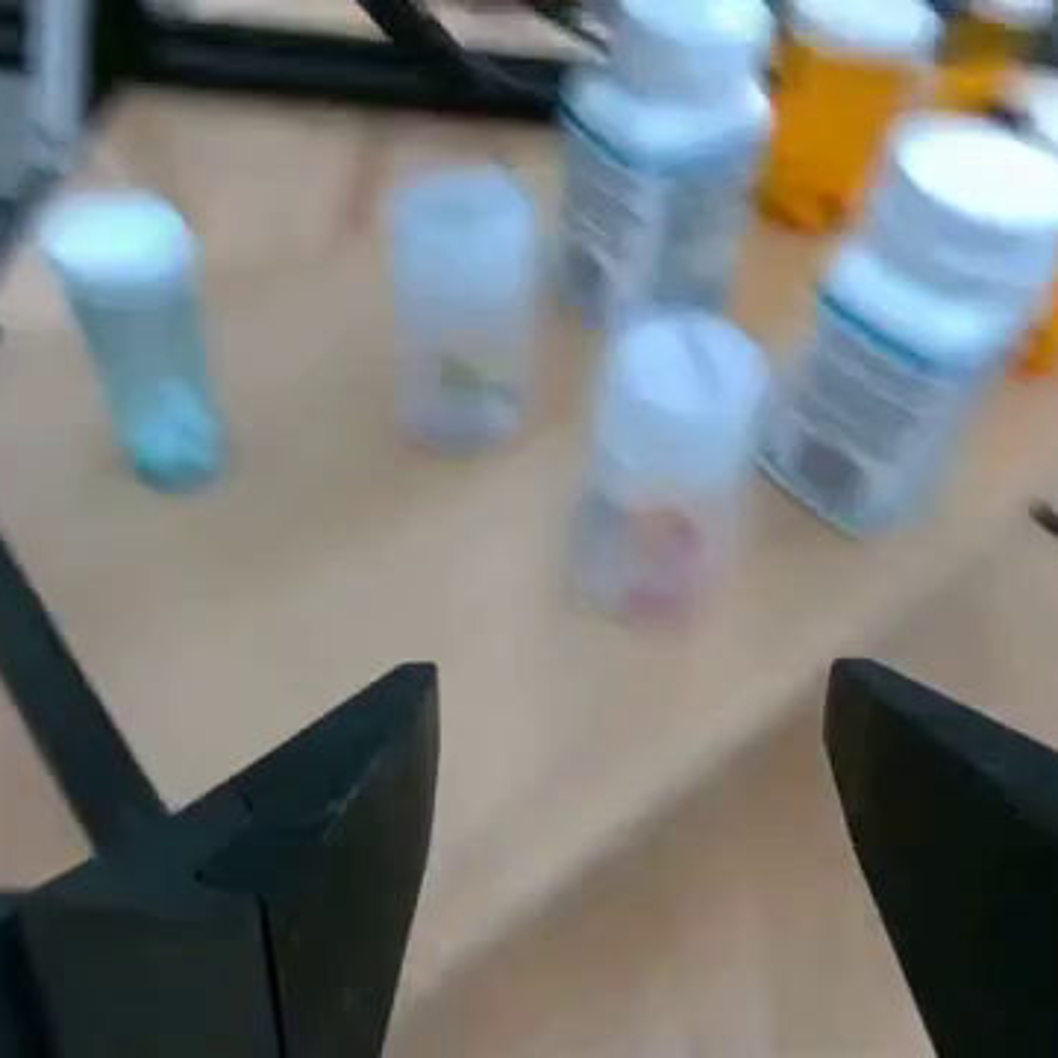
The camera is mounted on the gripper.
Tell me the x, y and z of the bottle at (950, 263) as seen from the camera, in mm, with x right, y down, z forward.

[79, -52, 181]

